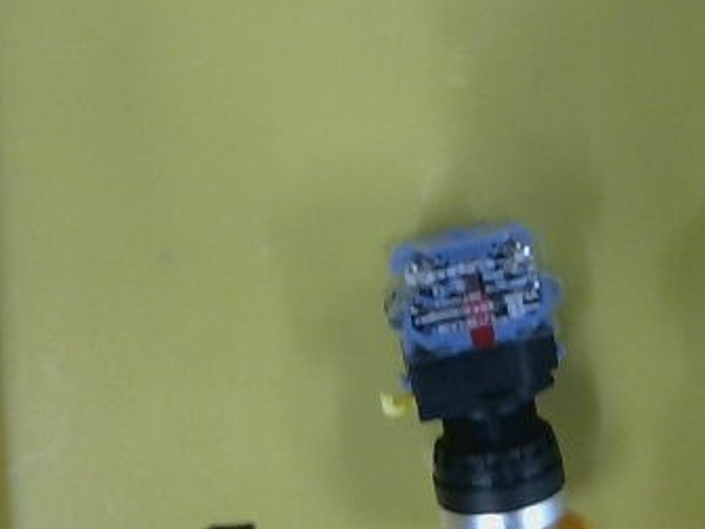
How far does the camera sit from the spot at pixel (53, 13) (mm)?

216 mm.

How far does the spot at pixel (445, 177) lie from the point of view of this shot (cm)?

22.5 cm.

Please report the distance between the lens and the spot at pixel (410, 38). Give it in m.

0.218 m.

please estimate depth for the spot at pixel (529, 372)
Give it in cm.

20.8 cm.

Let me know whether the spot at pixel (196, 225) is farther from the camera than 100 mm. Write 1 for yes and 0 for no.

1

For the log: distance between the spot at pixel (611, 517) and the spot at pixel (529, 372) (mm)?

58 mm.

